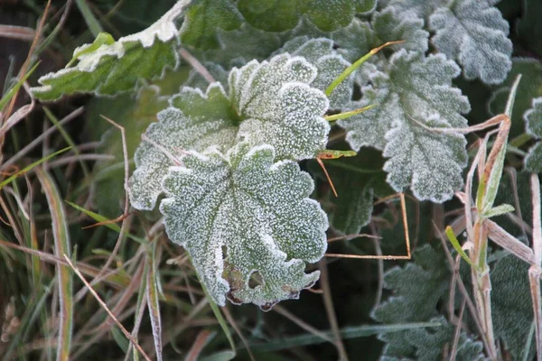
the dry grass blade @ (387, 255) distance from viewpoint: 25 centimeters
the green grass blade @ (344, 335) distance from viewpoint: 24 centimeters
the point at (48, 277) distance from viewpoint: 24 centimeters
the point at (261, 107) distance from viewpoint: 21 centimeters
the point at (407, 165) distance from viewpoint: 22 centimeters
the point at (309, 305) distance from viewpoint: 26 centimeters
